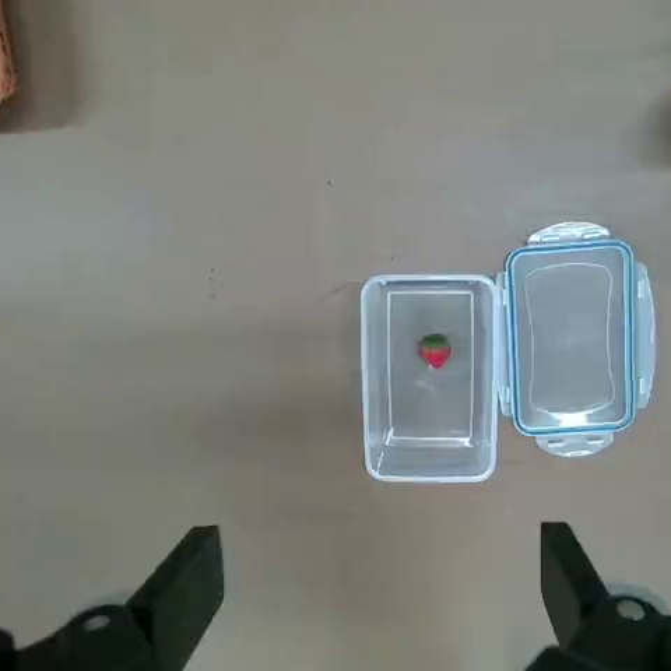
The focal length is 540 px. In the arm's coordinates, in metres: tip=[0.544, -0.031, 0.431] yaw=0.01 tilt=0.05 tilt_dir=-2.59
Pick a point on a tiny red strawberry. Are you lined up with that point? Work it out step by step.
Tiny red strawberry: at (435, 351)
Spot straight below the gripper: (427, 332)
Gap right in the picture ≈ 0.010 m
Gap up in the picture ≈ -0.016 m
Picture right, in the arm's axes = (cos(yaw), sin(yaw)) = (cos(0.01), sin(0.01)) = (1.000, 0.010)
Picture up, in the arm's axes = (-sin(yaw), cos(yaw)) = (-0.010, 1.000)
Move = gap right × picture right + gap up × picture up = 0.010 × (1.000, 0.010) + (-0.016) × (-0.010, 1.000) = (0.010, -0.016) m
New position = tip + move = (0.544, -0.031) + (0.010, -0.016) = (0.554, -0.047) m
Distance to move = √(0.010² + (-0.016)²) = 0.019 m
Lined up (within 0.02 m)? 0.019 < 0.02, so yes
